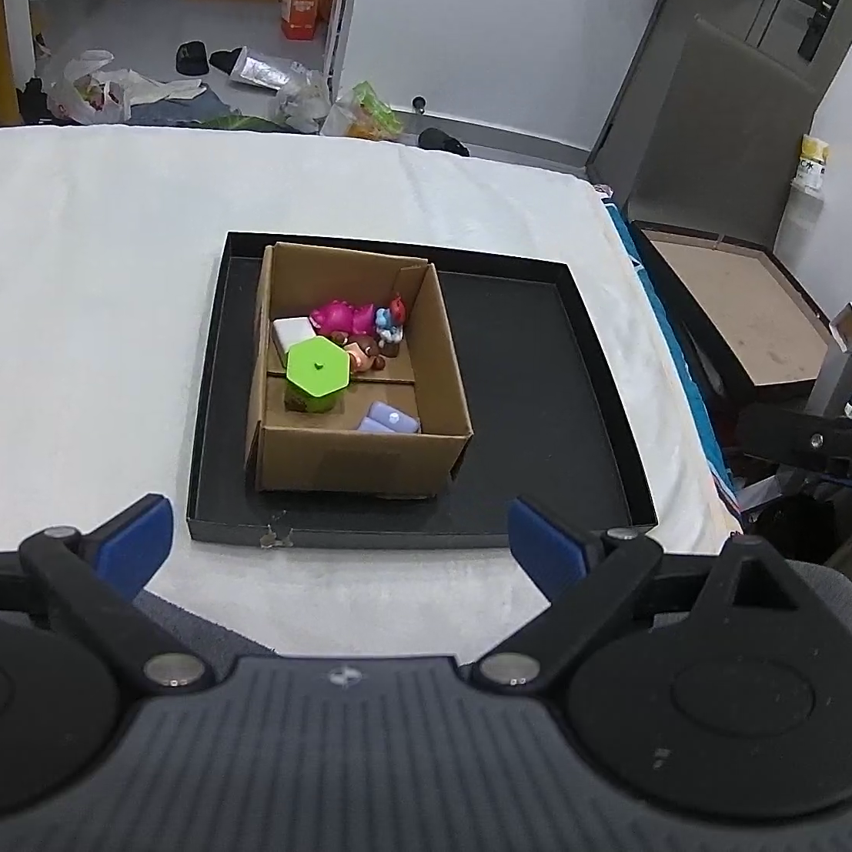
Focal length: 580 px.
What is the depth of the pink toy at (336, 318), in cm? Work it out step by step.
Actual size ≈ 6.2 cm
Edges: (309, 316), (373, 323)
Size in the image = sqrt((373 - 309)^2 + (323 - 316)^2) = 64 px
Distance from the camera = focal length * actual size / size in the image = 580 * 6.2 / 64 = 56.2 cm
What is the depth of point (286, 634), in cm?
40.5
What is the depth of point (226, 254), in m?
0.623
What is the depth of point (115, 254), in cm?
62.1
